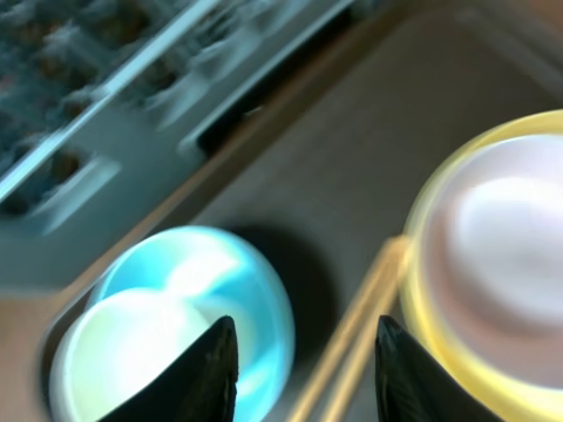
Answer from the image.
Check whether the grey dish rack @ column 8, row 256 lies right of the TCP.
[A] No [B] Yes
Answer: A
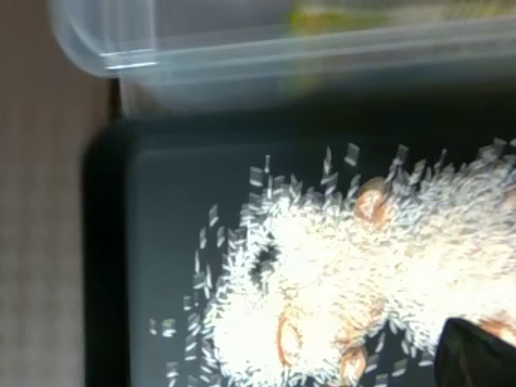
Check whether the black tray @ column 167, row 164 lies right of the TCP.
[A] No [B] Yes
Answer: A
